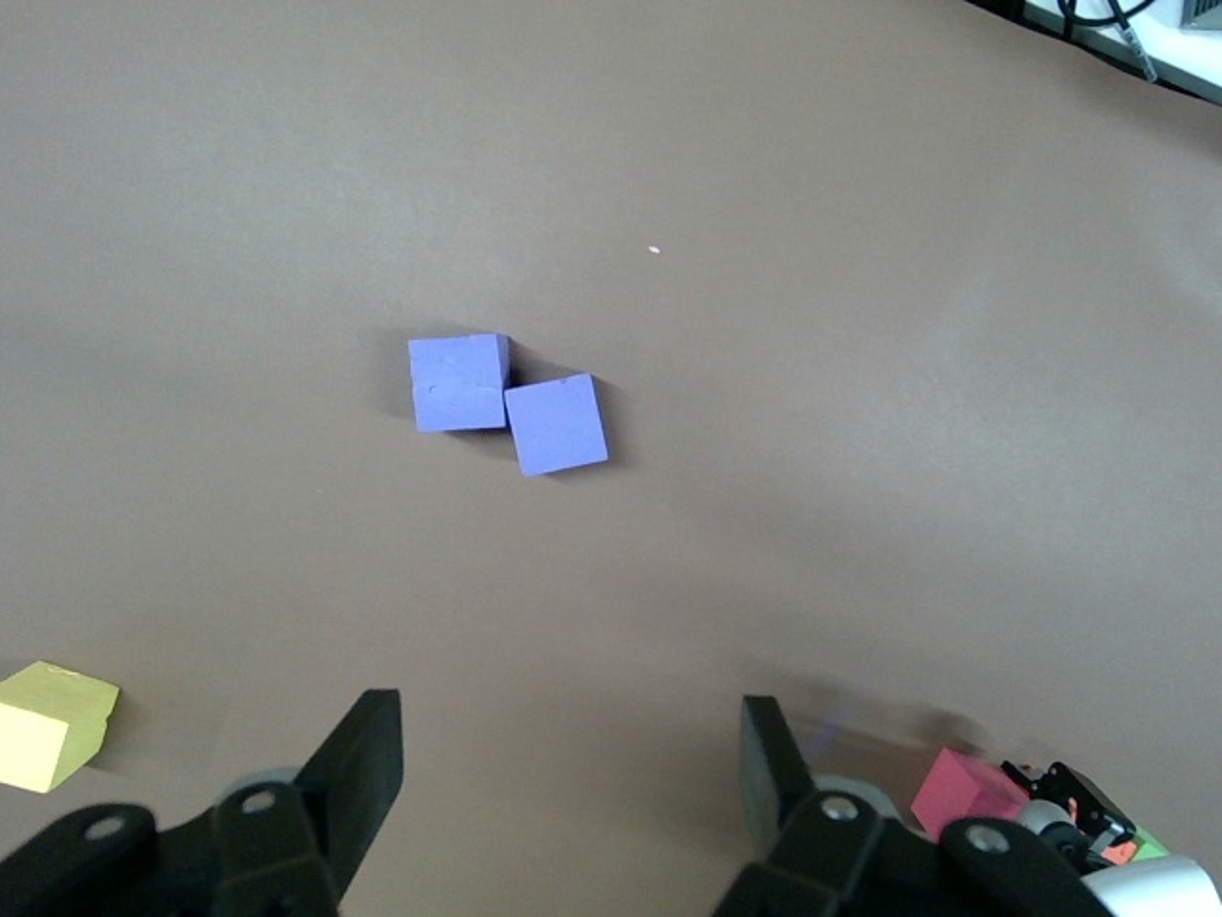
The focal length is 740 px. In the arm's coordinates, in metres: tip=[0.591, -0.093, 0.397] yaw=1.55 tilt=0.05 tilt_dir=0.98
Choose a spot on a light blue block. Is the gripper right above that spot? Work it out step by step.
Light blue block: pixel (461, 373)
Where the gripper would land: (580, 488)
Error right in the image ≈ -0.077 m
Error up in the image ≈ 0.086 m
Image right, in the arm's axes = (cos(yaw), sin(yaw)) = (cos(1.55), sin(1.55)) = (0.021, 1.000)
Image up, in the arm's axes = (-sin(yaw), cos(yaw)) = (-1.000, 0.021)
Move = error right × image right + error up × image up = -0.077 × (0.021, 1.000) + 0.086 × (-1.000, 0.021) = (-0.088, -0.075) m
Goal = tip + move = (0.591, -0.093) + (-0.088, -0.075) = (0.503, -0.168) m
Distance to move = √((-0.088)² + (-0.075)²) = 0.116 m
Lined up (within 0.02 m)? 0.116 ≥ 0.02, so no
